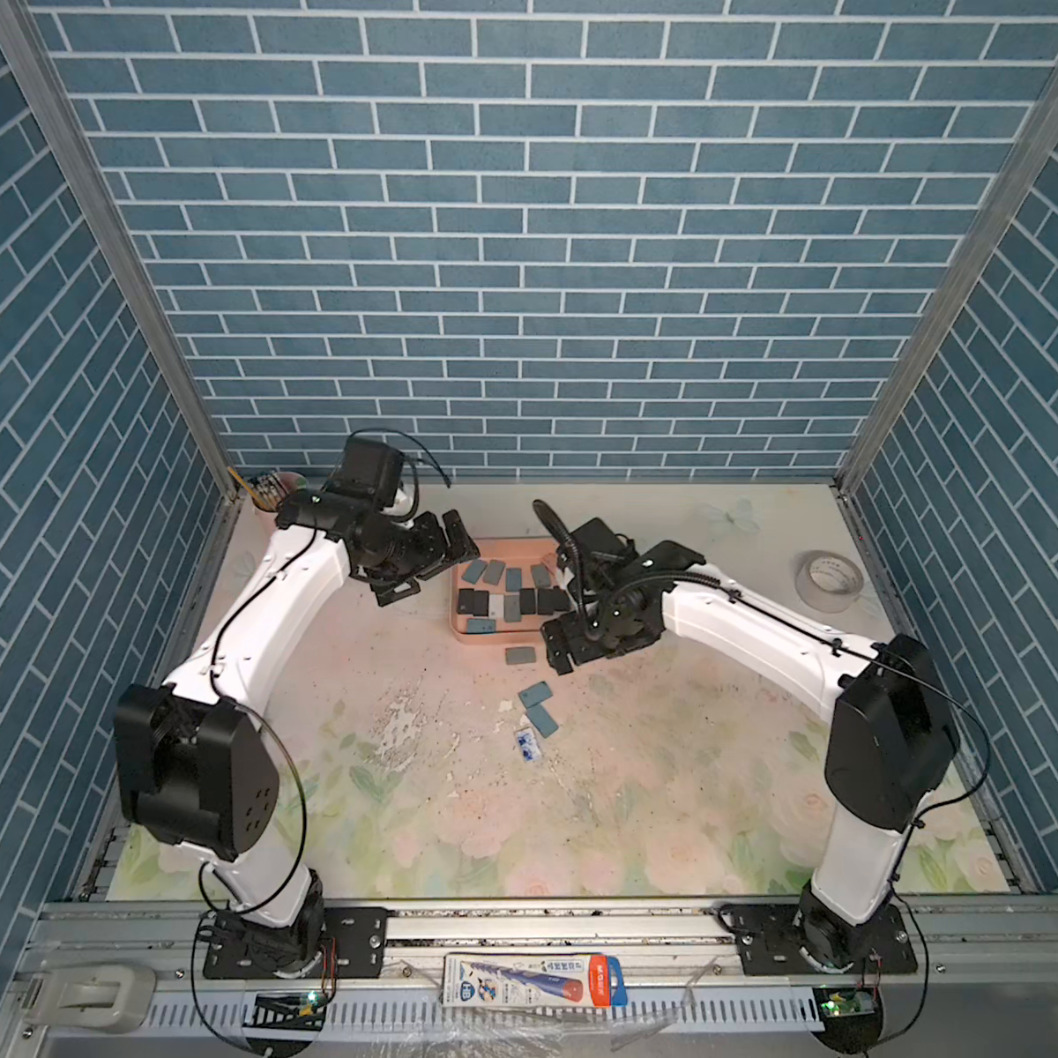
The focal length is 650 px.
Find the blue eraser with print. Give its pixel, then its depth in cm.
(533, 696), 95.5 cm
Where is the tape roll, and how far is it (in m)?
(831, 572), 1.106 m
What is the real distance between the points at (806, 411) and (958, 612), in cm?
41.2
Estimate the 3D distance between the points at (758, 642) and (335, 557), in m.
0.369
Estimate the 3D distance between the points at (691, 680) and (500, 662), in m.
0.290
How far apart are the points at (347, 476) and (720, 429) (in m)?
0.767
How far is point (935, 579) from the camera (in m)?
1.026
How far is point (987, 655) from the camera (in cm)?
91.5
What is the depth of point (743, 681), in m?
0.979
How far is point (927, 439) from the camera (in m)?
1.049
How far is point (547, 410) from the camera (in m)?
1.151
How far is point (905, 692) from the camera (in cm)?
52.3
